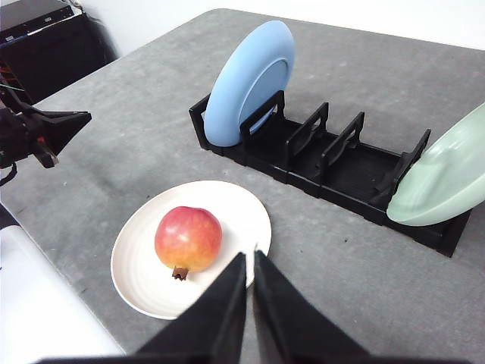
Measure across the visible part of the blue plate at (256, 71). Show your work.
Real size ≈ 18.3 cm
Edge pixels: (205, 133), (290, 32)
Size in the image = sqrt((290 - 205)^2 + (133 - 32)^2) = 132 px
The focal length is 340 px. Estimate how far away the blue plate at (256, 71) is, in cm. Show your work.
Depth = focal length * real size / size in the image = 340 * 18.3 / 132 = 47.1 cm
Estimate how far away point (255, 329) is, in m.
0.363
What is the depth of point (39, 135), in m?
0.440
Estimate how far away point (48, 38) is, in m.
1.440
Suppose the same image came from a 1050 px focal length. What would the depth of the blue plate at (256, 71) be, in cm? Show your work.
Depth = focal length * real size / size in the image = 1050 * 18.3 / 132 = 145.6 cm
